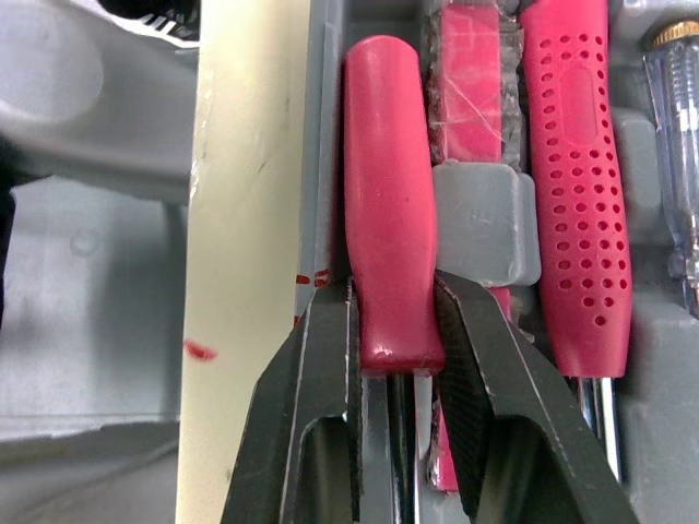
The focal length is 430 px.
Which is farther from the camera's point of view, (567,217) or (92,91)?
(92,91)

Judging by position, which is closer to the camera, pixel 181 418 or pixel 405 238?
pixel 405 238

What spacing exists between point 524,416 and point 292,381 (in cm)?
3.3

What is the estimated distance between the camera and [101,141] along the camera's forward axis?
223 millimetres

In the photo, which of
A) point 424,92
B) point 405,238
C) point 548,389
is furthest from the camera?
point 424,92

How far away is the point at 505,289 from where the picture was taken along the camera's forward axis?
102mm

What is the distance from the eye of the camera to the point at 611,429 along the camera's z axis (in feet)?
0.32

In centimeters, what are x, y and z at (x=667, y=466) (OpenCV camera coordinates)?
(7.4, 4.7, 9.8)

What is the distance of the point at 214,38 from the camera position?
13.7 centimetres

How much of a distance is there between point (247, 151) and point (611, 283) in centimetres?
10.4

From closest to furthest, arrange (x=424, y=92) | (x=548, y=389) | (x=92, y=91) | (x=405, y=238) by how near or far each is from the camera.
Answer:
(x=548, y=389), (x=405, y=238), (x=424, y=92), (x=92, y=91)

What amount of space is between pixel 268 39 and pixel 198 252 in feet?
0.23

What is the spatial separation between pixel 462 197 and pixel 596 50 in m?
0.05

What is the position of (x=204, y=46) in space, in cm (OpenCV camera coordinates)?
(-4.7, -7.0, 13.8)

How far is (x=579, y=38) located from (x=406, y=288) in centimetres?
8.2

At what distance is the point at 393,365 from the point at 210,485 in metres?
0.07

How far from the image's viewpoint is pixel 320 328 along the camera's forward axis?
0.07 m

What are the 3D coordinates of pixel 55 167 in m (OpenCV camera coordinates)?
(-0.153, -0.050, 0.222)

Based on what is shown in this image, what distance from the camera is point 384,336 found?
8.2 cm

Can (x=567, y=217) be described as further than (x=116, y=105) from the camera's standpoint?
No

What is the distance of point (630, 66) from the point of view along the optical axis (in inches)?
4.49

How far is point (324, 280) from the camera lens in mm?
101

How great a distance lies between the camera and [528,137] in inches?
4.41
